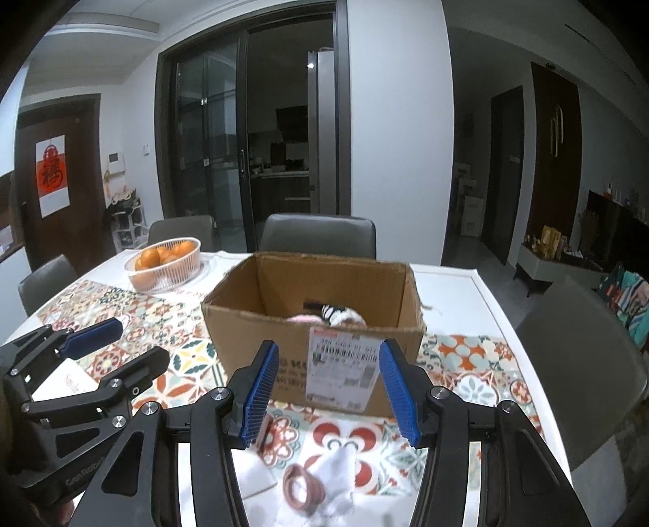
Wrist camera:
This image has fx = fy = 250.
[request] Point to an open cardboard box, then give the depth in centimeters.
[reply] x=276, y=324, 22.7 centimetres
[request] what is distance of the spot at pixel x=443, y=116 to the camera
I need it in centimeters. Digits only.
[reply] 105.7
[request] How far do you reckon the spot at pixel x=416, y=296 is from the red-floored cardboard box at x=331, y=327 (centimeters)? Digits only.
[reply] Not in the image
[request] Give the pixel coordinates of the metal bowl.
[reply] Not in this picture
